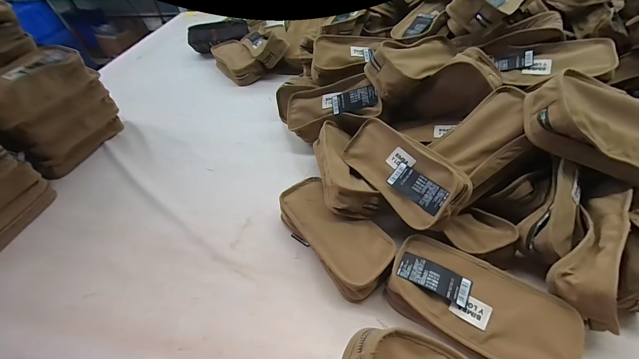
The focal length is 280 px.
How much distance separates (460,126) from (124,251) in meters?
0.566

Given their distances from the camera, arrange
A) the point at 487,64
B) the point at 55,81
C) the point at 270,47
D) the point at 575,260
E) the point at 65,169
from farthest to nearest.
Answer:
the point at 270,47 > the point at 65,169 > the point at 55,81 > the point at 487,64 > the point at 575,260

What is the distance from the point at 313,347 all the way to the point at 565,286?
28.2 cm

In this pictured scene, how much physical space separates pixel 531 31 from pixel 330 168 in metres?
0.432

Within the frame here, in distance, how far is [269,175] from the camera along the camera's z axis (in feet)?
1.757

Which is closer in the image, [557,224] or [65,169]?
[557,224]

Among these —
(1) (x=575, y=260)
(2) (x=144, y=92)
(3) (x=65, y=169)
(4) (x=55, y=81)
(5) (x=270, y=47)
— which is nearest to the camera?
(1) (x=575, y=260)

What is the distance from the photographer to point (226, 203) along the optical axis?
495 mm

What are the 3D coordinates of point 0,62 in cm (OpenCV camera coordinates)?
(-55.2, -20.3, 48.0)

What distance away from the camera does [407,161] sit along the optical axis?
38.6cm

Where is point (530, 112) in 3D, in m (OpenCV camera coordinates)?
(0.263, -0.083, 0.345)

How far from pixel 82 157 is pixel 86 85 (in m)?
0.148

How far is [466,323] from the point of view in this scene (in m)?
0.309

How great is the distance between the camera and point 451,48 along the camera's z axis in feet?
1.737

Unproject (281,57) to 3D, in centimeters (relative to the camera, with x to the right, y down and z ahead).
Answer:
(-10.2, -32.6, 74.3)

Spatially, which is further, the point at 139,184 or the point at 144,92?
the point at 144,92

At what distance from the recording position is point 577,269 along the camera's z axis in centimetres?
29.4

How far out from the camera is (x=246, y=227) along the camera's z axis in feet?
1.524

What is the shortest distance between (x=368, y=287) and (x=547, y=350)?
0.184 m

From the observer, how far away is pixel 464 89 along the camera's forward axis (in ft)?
1.393

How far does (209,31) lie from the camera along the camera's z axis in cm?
84.2

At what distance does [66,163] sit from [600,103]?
0.870 m

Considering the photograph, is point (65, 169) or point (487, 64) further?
point (65, 169)
